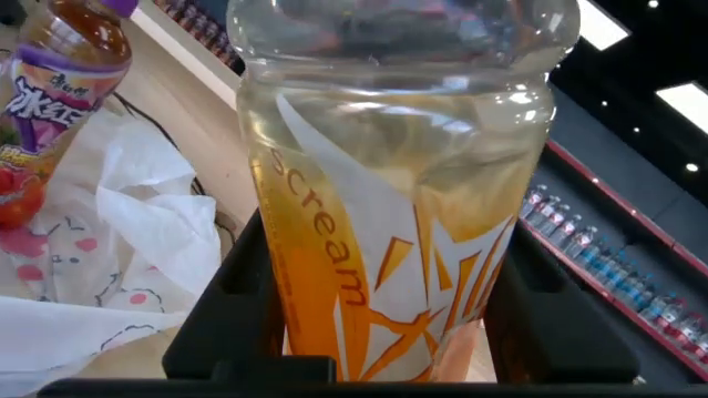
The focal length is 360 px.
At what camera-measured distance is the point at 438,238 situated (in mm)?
68

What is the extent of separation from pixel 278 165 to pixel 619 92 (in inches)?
97.51

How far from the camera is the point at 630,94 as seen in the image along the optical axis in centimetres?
195.6

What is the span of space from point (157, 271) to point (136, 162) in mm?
95

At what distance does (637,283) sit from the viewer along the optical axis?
175.6cm

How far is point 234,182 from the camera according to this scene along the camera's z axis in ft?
1.93

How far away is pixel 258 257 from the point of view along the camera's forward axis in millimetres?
91

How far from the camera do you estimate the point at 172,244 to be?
0.995 feet

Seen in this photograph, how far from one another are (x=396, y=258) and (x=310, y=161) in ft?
0.08

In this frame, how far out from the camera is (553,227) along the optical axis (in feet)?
5.88

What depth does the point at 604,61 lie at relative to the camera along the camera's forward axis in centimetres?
202.5

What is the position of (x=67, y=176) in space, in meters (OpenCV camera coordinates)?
(-0.288, -0.022, 0.362)

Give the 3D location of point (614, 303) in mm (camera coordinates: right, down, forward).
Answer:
(1248, 500, 1733)

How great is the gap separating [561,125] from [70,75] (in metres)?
2.25

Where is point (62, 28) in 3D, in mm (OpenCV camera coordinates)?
(-200, -117, 247)

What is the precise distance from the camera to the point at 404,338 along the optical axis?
79 millimetres

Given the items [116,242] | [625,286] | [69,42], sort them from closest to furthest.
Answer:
[69,42] → [116,242] → [625,286]

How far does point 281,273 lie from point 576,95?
7.912 feet

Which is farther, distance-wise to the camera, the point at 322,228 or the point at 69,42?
the point at 69,42

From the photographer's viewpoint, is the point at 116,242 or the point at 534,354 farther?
the point at 116,242

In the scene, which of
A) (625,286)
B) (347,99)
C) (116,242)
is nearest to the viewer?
(347,99)

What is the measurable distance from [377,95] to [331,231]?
25 millimetres

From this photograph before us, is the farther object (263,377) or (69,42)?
(69,42)
